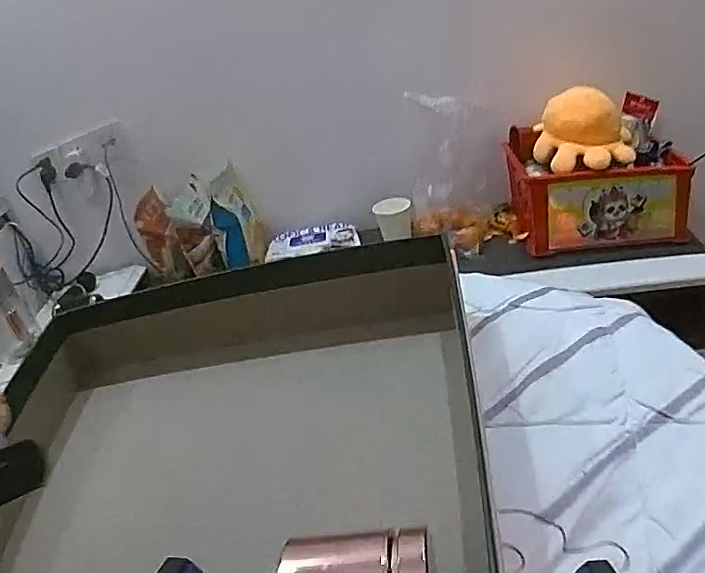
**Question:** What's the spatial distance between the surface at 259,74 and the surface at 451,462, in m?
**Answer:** 1.008

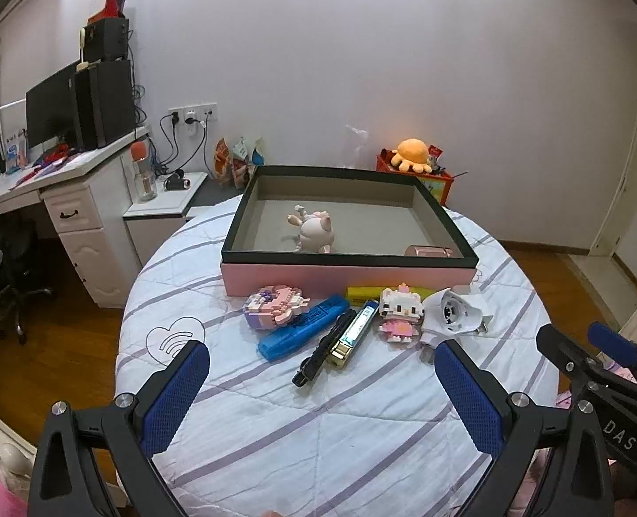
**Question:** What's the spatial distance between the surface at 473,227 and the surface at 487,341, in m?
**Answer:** 0.263

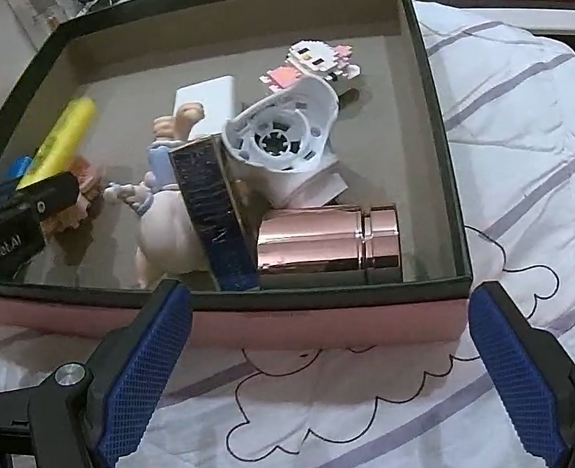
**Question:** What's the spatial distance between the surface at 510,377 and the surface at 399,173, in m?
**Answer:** 0.143

